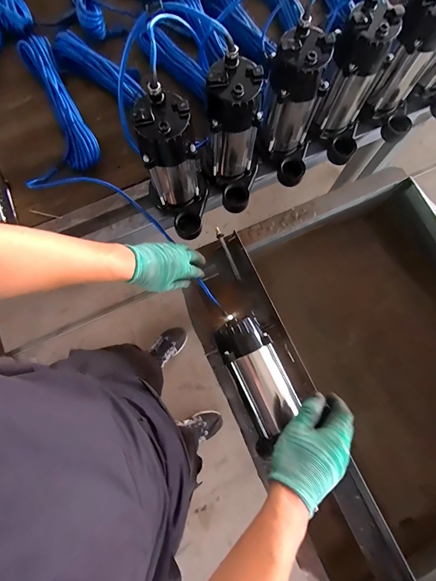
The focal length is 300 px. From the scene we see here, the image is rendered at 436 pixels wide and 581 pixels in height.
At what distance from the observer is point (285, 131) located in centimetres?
63.7

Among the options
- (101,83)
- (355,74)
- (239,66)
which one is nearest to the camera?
(239,66)

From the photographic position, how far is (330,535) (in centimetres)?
73.9

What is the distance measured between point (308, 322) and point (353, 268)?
0.188 m

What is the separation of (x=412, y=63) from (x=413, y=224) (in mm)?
331

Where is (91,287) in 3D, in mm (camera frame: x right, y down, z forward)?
(-599, -16, 1439)

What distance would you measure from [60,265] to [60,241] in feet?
0.128

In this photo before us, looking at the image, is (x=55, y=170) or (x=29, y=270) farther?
(x=55, y=170)

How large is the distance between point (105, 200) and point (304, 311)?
575 millimetres

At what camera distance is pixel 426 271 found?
0.723m

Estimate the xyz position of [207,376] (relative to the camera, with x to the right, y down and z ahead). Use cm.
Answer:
(-5.0, 39.7, 140.7)

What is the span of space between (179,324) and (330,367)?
81.3cm

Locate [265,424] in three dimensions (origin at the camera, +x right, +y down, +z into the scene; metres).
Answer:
(0.077, 0.219, 0.497)

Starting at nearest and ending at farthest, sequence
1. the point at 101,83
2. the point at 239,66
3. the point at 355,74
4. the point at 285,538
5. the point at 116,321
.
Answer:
the point at 285,538, the point at 239,66, the point at 355,74, the point at 101,83, the point at 116,321

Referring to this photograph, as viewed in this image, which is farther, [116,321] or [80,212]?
[116,321]

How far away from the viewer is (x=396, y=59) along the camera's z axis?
608mm

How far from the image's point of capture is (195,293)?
2.063 ft

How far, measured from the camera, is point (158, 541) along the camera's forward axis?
0.335 meters

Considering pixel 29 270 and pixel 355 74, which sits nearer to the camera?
pixel 29 270

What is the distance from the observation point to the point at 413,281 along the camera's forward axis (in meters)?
0.738

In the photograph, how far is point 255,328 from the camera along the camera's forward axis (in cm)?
52.0

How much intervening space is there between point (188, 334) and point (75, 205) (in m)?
0.862

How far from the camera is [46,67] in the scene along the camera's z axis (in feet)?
2.316
